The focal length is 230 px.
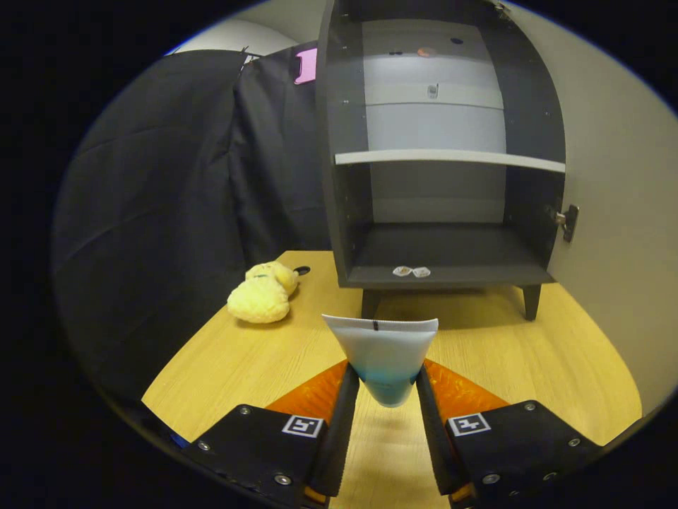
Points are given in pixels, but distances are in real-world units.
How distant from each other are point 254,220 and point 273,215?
0.293 feet

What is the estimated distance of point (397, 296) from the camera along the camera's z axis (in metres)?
0.456

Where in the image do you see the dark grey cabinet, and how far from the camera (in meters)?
(349, 212), 0.350 meters

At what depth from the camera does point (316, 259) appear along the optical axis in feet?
2.276

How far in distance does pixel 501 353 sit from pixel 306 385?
317 millimetres

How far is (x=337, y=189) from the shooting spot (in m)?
0.297

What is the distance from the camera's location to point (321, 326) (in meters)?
0.412

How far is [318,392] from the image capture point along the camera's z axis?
9.8 cm

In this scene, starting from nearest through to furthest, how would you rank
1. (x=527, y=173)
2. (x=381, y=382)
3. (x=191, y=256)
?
1. (x=381, y=382)
2. (x=527, y=173)
3. (x=191, y=256)

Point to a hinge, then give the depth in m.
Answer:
(566,220), 0.186 m

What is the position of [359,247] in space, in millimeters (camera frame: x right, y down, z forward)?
(35, -14, 404)

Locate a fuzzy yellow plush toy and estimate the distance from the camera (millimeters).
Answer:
(260,293), 416 millimeters

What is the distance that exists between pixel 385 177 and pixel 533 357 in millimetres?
520

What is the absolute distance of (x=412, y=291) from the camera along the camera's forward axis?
0.463 metres

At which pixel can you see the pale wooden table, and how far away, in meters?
(498, 353), 0.260 meters

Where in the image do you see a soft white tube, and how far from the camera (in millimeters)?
(384,353), 97 millimeters

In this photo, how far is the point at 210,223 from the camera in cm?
83.2

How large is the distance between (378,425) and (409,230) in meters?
0.422

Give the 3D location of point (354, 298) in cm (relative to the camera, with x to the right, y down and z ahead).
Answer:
(3.0, 10.6, 47.7)

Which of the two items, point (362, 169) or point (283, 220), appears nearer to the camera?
point (362, 169)

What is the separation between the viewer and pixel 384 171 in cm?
50.5

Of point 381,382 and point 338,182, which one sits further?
point 338,182
